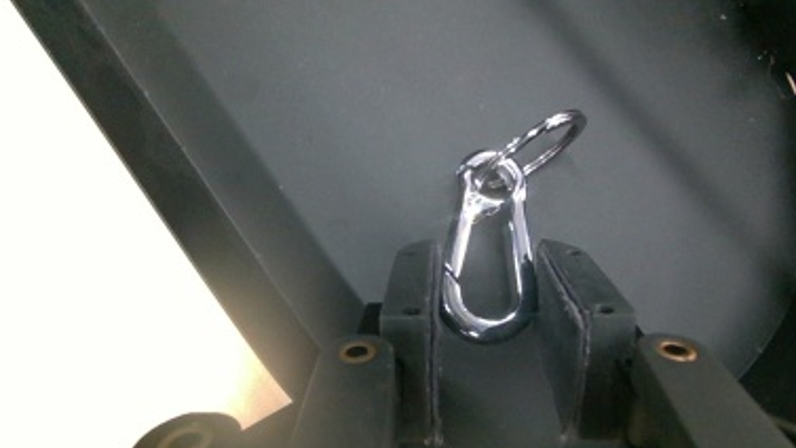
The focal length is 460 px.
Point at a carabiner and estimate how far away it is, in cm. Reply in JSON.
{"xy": [482, 203], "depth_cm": 10.7}
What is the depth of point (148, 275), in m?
0.13
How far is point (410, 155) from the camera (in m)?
0.13
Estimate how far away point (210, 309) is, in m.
0.13
